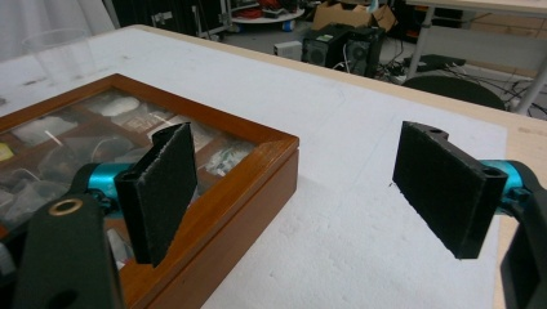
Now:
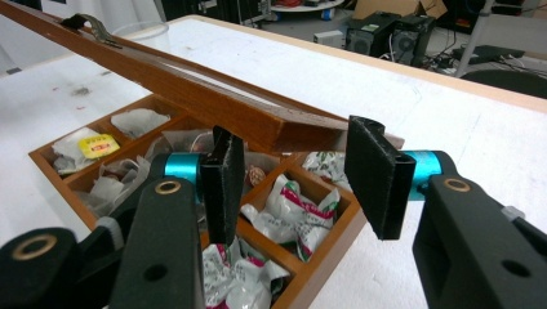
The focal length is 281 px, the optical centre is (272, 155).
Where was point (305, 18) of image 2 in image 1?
[266, 30]
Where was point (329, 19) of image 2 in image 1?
[290, 31]
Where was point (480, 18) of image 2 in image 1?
[423, 29]
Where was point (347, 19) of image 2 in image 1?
[307, 31]
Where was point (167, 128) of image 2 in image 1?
[71, 134]
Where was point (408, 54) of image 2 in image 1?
[362, 63]
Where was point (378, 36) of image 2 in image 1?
[332, 46]
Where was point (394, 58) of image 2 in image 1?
[348, 67]
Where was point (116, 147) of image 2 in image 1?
[9, 155]
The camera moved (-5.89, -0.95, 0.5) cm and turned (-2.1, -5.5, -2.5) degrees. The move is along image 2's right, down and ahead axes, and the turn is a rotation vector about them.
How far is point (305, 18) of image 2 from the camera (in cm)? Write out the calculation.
Match in image 1: (266, 30)
Lens distortion: small
Corrected for the turn = (266, 30) rotated by (2.1, 5.5, 2.5) degrees = (299, 17)
Parallax in x = 299 - 305 = -6 px, too small to triangulate
Depth by eye ≈ 287.6 cm
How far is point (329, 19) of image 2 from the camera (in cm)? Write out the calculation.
Match in image 1: (290, 31)
Lens distortion: small
Corrected for the turn = (290, 31) rotated by (2.1, 5.5, 2.5) degrees = (324, 18)
Parallax in x = 324 - 329 = -5 px, too small to triangulate
Depth by eye ≈ 281.9 cm
